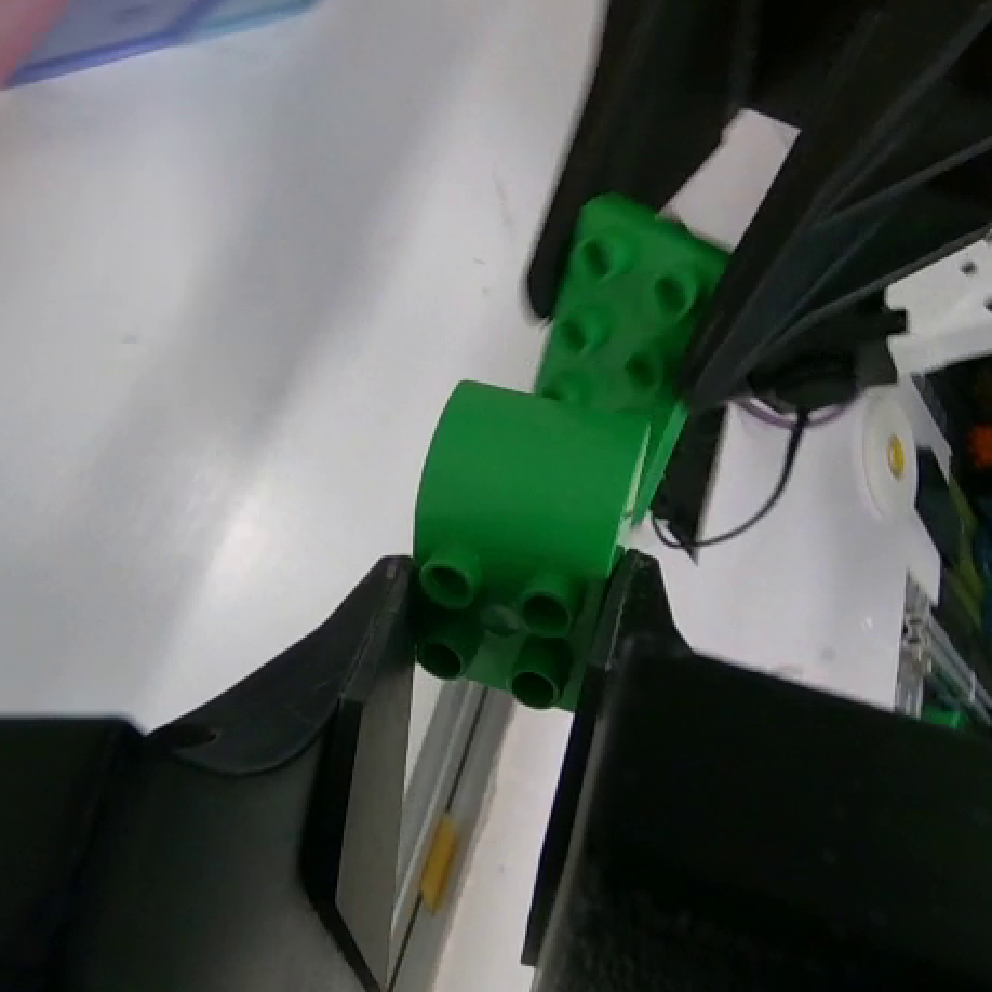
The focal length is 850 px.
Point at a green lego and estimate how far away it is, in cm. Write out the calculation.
Pixel: (638, 282)
Edge pixels: (550, 337), (675, 370)
Size in the image = sqrt((675 - 550)^2 + (370 - 337)^2) = 129 px
Real size ≈ 2.4 cm
Distance = focal length * real size / size in the image = 850 * 2.4 / 129 = 15.8 cm
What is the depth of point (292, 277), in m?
0.35
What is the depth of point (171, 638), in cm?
30.2
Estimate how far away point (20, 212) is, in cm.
27.8
